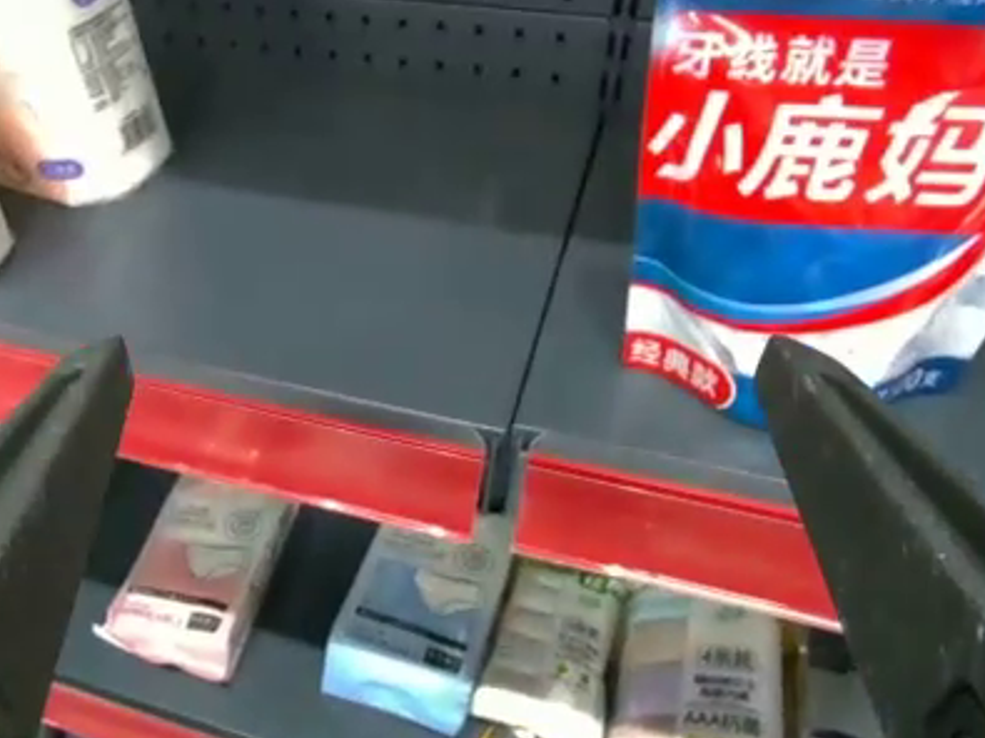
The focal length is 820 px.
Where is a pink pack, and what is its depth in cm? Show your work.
Pixel: (198, 579)
Edge pixels: (140, 551), (259, 597)
Apparent size = √((259 − 140)² + (597 − 551)²) = 128 px
True size ≈ 11.8 cm
Depth = focal length × true size ÷ apparent size = 820 × 11.8 ÷ 128 = 75.6 cm
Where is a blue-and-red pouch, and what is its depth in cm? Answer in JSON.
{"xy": [856, 170], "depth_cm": 24.9}
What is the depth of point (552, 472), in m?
0.288
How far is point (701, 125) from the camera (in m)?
0.252
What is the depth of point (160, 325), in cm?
35.8
